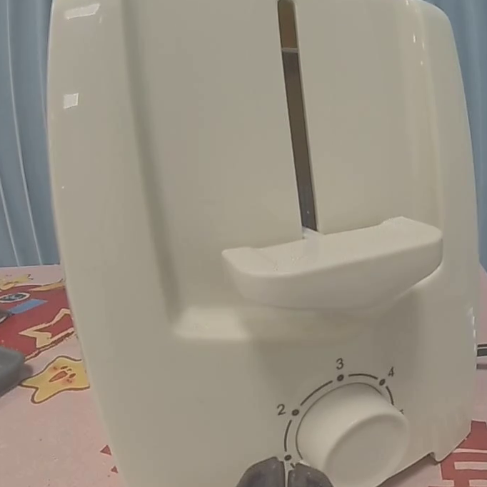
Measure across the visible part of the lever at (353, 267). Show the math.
Actual span ~ 4.6 cm
Endpoints: (234, 286), (441, 254)
Apparent span = sqrt((441 - 234)**2 + (286 - 254)**2) = 209 px
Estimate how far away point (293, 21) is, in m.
0.080
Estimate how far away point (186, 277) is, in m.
0.081
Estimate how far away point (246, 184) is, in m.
0.083
